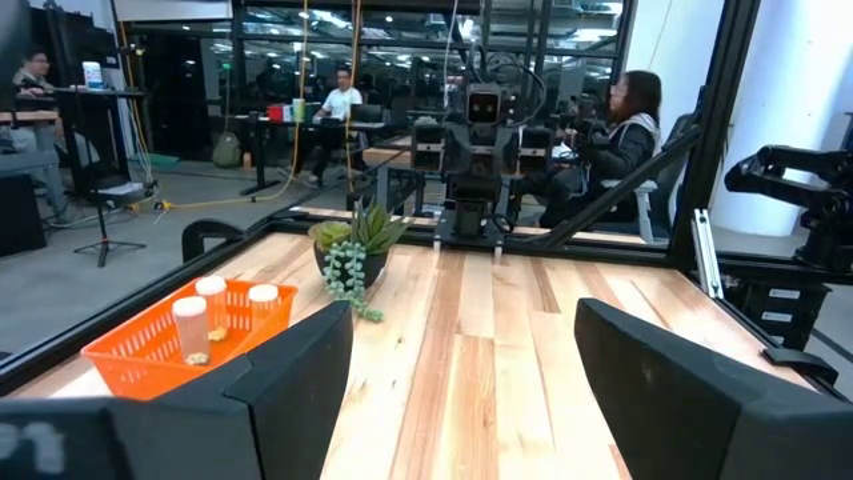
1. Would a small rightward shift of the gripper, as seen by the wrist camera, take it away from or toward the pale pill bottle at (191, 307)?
away from
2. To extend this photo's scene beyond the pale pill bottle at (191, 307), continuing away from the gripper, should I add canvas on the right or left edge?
left
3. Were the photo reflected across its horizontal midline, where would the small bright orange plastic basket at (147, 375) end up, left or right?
left
